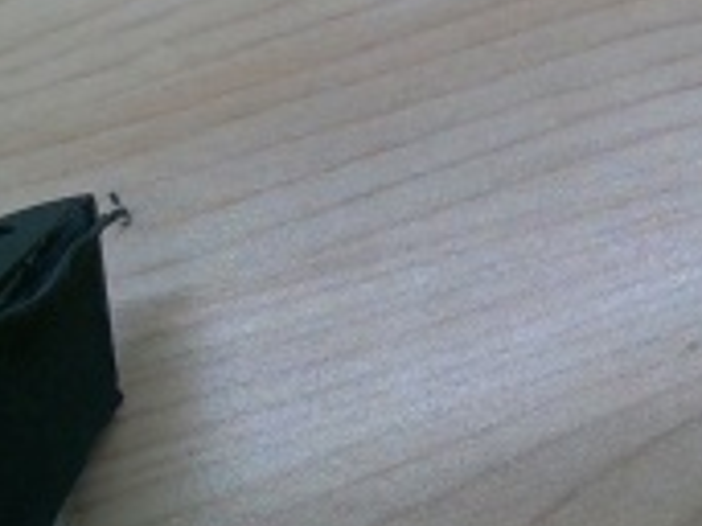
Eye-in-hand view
Input: Which object, the surface at (x=30, y=248) or the surface at (x=515, y=376), has more distance to the camera?
[A] the surface at (x=515, y=376)
[B] the surface at (x=30, y=248)
Output: A
Input: Could you work out the distance between the surface at (x=515, y=376) and the surface at (x=646, y=318)?
Output: 0.017 metres
Input: How far back from the lens is the surface at (x=379, y=195)?
[A] 0.112 metres
[B] 0.178 metres
[C] 0.044 metres
[D] 0.070 metres
Output: A
Input: If I'm looking through this camera, how far away is the surface at (x=494, y=392)?
[A] 0.101 metres
[B] 0.356 metres
[C] 0.154 metres
[D] 0.234 metres
Output: A
Input: Say the depth of the surface at (x=543, y=380).
[A] 0.101 metres
[B] 0.304 metres
[C] 0.526 metres
[D] 0.175 metres
Output: A
Input: quick q: the surface at (x=646, y=318) under 0.24 metres from the cam?
[A] No
[B] Yes
Output: B
Input: Depth of the surface at (x=104, y=507) from the viewer?
[A] 0.099 metres
[B] 0.332 metres
[C] 0.182 metres
Output: A
Input: what is distance between the surface at (x=543, y=380) and the surface at (x=30, y=248)
[A] 0.103 metres
[B] 0.056 metres
[C] 0.344 metres
[D] 0.188 metres
Output: B
